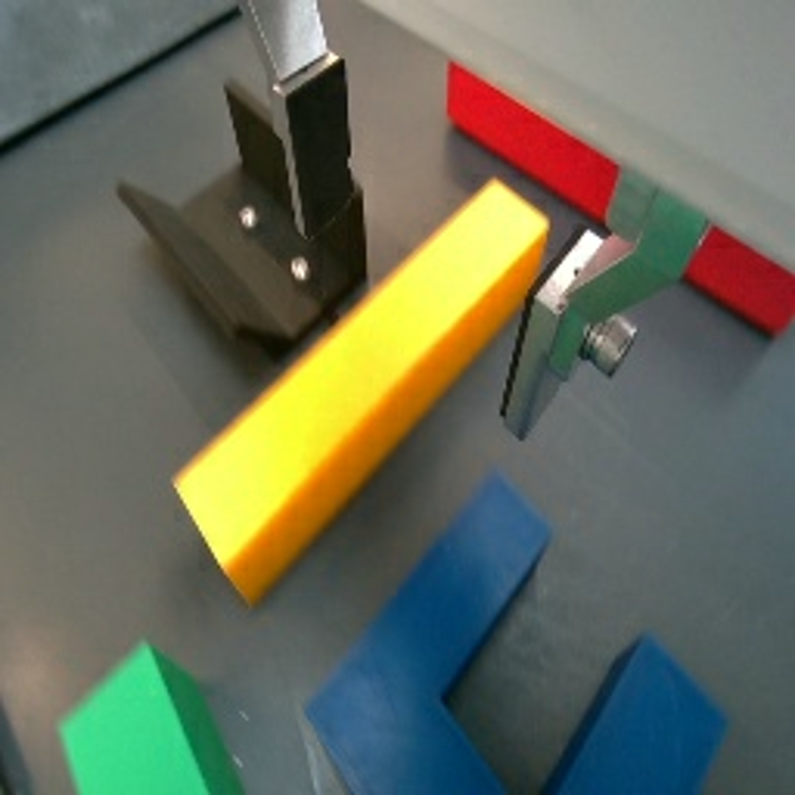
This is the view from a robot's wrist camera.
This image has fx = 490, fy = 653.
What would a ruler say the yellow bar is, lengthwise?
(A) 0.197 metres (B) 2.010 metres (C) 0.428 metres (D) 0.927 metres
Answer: (A)
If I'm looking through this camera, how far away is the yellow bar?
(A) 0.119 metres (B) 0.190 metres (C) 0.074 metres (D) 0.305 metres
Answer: (B)
